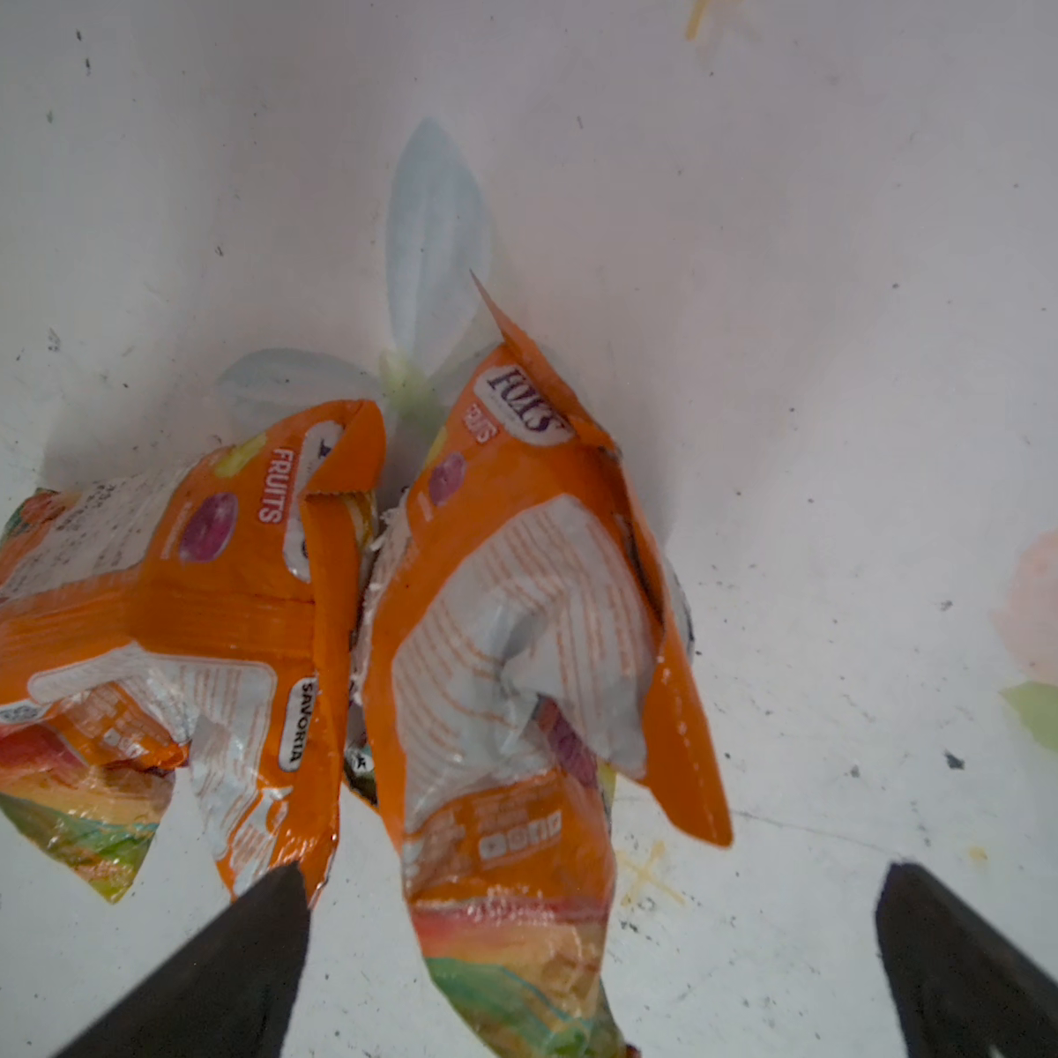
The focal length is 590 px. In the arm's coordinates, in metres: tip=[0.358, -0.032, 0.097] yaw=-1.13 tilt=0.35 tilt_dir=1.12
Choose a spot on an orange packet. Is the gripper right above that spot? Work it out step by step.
Orange packet: at (172, 589)
Going straight down, the gripper lands at: (651, 681)
Error right in the image ≈ -0.102 m
Error up in the image ≈ 0.036 m
Image right, in the arm's axes = (cos(yaw), sin(yaw)) = (cos(-1.13), sin(-1.13)) = (0.427, -0.904)
Image up, in the arm's axes = (-sin(yaw), cos(yaw)) = (0.904, 0.427)
Move = error right · image right + error up · image up = -0.102 · (0.427, -0.904) + 0.036 · (0.904, 0.427) = (-0.011, 0.108) m
Goal = tip + move = (0.358, -0.032) + (-0.011, 0.108) = (0.347, 0.076) m
Distance to move = √((-0.011)² + 0.108²) = 0.109 m
Lined up (within 0.02 m)? 0.109 ≥ 0.02, so no
